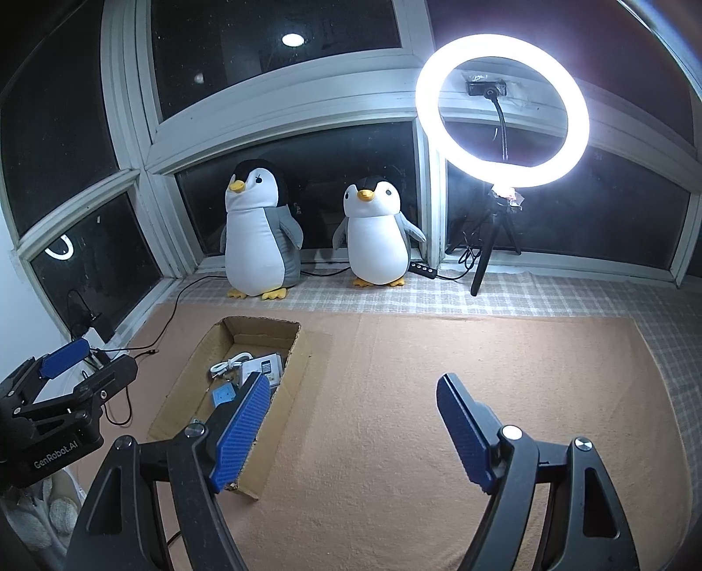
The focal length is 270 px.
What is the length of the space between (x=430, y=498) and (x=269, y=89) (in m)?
0.688

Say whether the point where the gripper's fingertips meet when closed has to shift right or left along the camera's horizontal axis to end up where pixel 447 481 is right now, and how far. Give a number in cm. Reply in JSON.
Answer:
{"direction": "right", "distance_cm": 10.9}

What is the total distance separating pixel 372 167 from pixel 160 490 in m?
0.696

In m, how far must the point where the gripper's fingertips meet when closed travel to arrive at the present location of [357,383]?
0.262

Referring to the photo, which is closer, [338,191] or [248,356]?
[248,356]

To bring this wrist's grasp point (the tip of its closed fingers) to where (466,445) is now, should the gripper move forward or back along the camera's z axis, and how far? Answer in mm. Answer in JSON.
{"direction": "back", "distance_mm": 54}

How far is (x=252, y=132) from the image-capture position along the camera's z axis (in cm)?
44.0

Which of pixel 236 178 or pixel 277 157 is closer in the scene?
pixel 236 178

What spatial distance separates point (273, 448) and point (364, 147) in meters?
0.550

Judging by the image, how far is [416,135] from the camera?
429 millimetres

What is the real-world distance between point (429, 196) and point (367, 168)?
0.144 meters

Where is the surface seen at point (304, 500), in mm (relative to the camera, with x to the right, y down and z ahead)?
(-56, 229, 254)

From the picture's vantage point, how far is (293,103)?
392mm

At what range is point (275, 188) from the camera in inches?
19.54

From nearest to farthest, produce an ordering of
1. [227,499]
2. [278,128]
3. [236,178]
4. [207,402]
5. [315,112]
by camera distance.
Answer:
[227,499], [207,402], [315,112], [278,128], [236,178]

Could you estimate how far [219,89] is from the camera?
39.8 centimetres

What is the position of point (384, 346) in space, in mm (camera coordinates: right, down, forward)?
(51, 66, 428)

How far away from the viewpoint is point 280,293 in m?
0.574

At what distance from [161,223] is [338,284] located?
22.09 inches

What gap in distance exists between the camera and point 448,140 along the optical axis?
344mm

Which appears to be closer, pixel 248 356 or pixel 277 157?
pixel 248 356

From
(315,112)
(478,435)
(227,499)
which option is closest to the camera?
(478,435)

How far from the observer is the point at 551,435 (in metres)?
0.254

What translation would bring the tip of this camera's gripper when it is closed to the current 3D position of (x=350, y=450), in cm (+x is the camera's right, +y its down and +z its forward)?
(-0.4, 14.4, 17.3)

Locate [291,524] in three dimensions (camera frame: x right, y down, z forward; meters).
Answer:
(-0.069, 0.252, 0.229)

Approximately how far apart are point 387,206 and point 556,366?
39.7 cm

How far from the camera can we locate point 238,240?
522mm
